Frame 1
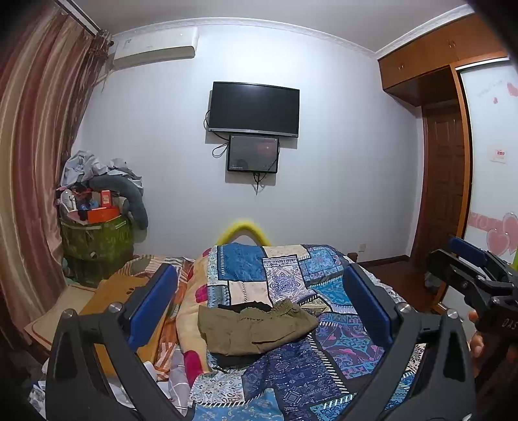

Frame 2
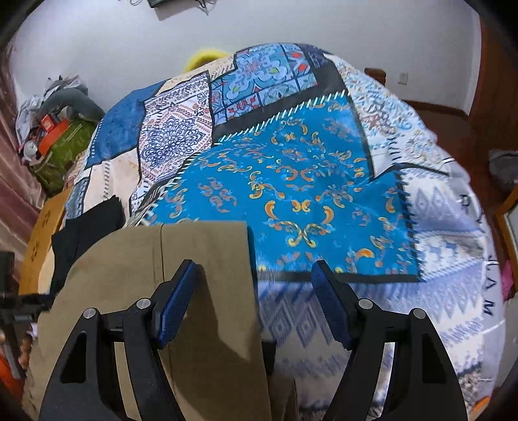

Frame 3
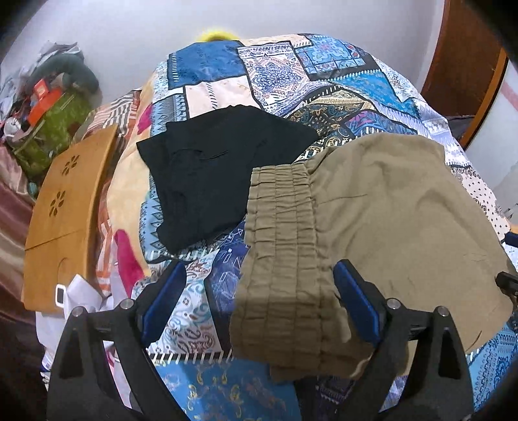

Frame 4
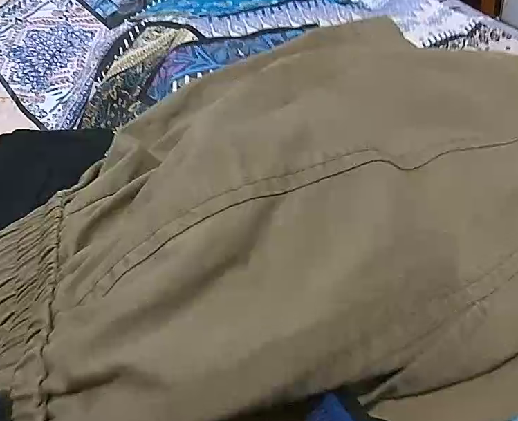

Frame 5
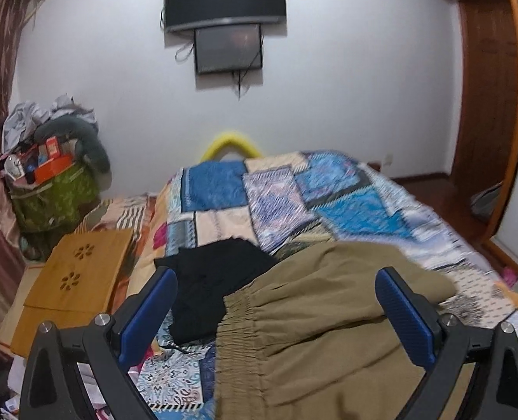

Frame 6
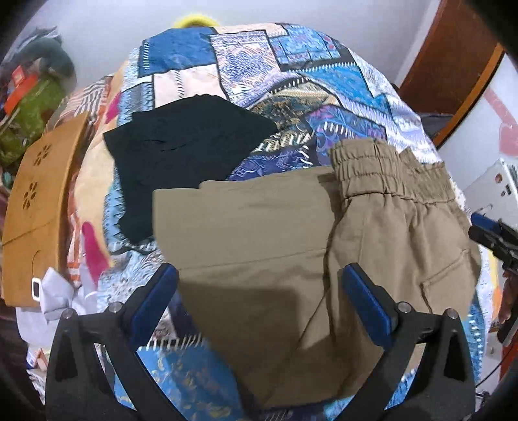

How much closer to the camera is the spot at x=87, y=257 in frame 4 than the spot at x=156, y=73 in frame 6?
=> 0.21 meters
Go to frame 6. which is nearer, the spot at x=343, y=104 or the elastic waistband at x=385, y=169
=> The elastic waistband at x=385, y=169
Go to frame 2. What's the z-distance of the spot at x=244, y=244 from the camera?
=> Approximately 0.13 meters
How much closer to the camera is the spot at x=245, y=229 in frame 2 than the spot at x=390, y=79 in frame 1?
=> 1.33 meters
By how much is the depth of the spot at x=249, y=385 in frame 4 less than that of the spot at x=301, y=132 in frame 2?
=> 0.14 meters
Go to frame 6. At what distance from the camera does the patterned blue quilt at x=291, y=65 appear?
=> Approximately 0.44 meters
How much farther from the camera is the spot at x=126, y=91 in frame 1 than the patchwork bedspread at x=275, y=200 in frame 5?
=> 0.56 meters
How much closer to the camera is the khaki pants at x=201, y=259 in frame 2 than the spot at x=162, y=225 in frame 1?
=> 1.46 meters
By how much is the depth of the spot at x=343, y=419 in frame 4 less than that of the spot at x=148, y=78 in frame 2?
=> 0.83 meters
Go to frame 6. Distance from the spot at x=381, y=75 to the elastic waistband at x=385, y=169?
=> Approximately 0.52 meters
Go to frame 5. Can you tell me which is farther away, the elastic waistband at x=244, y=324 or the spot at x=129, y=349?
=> The elastic waistband at x=244, y=324
